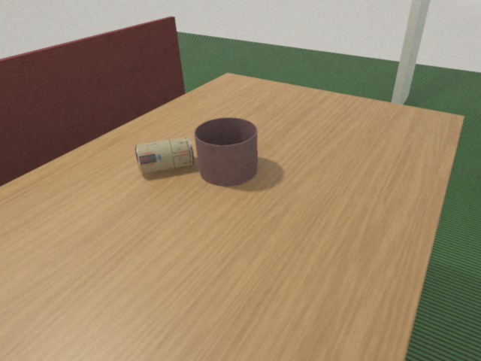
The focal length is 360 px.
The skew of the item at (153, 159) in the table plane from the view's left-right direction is 16 deg.
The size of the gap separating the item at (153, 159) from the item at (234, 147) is 0.4 in.
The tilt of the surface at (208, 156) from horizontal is 90 deg.
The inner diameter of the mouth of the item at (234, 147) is 5.1 in.
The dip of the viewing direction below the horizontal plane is 34 deg.
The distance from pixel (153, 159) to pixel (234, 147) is 7.6 in.
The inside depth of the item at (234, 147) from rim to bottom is 3.8 in.
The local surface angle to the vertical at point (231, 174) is 1 deg.
